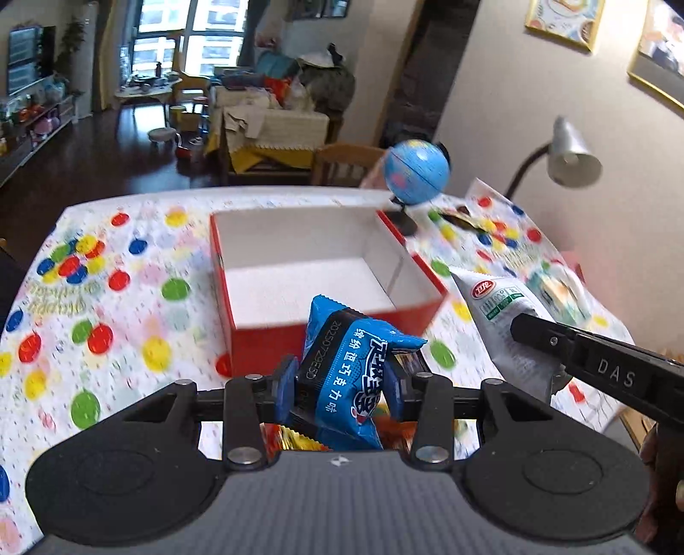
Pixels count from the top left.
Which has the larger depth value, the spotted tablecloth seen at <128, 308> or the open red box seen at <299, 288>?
The open red box is the more distant one.
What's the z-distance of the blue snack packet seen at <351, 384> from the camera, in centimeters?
Maybe 12.6cm.
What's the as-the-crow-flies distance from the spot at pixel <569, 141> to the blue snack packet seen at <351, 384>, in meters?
About 0.698m apart.
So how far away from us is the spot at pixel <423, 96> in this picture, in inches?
I'd estimate 169.6in.
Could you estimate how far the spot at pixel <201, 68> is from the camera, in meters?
Approximately 3.540m.
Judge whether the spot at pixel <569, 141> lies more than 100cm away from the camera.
no
